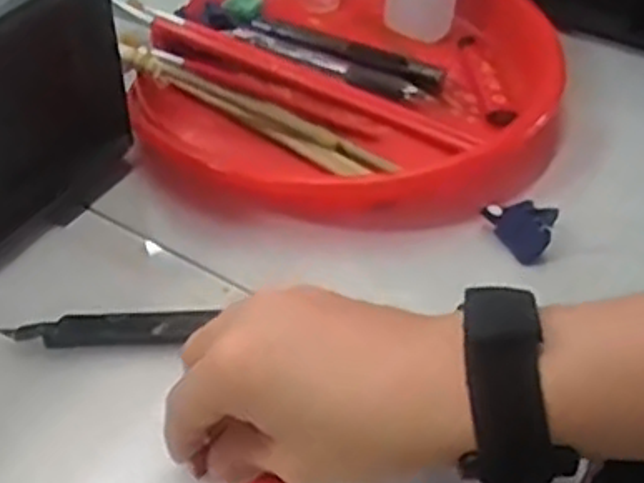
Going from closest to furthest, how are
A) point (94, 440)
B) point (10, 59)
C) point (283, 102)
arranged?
point (94, 440), point (10, 59), point (283, 102)

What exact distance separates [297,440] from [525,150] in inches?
10.37

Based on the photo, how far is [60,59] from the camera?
1.456ft

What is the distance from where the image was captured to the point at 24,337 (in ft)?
1.321

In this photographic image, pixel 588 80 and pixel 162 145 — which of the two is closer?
pixel 162 145

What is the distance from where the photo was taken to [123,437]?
37.2cm

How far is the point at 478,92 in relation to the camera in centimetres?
54.2

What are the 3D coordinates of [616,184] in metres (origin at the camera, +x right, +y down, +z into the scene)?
(0.157, -0.031, 0.496)

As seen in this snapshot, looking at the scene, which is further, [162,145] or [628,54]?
[628,54]

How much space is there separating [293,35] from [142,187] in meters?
0.142

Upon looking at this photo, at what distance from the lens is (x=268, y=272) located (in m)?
0.450

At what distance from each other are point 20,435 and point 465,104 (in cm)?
30.6

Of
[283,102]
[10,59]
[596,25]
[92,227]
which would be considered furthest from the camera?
[596,25]

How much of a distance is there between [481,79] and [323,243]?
161 mm

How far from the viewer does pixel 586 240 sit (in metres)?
0.468

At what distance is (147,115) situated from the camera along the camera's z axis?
0.493 meters

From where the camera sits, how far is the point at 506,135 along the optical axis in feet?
1.689

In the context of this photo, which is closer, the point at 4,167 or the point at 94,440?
the point at 94,440

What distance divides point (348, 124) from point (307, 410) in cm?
25.4

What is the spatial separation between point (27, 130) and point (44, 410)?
136 millimetres

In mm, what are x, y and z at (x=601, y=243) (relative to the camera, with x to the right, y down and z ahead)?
(139, 1, 467)

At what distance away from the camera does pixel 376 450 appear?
11.63 inches

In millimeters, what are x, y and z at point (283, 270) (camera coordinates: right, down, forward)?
(-18, 14, 450)
